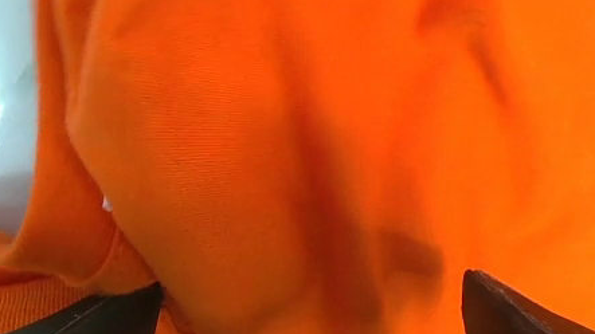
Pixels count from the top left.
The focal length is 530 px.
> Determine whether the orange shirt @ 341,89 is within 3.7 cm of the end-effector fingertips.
No
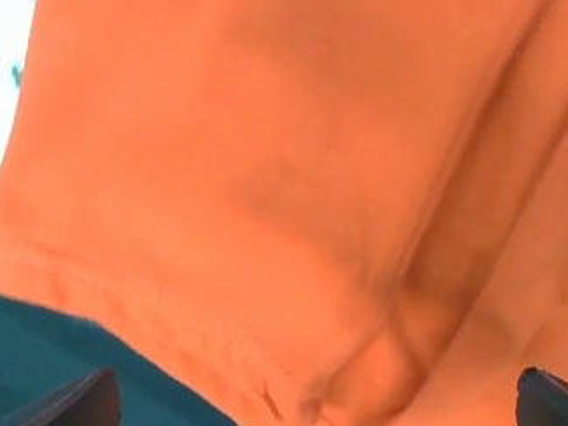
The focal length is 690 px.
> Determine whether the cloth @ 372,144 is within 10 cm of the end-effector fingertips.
Yes
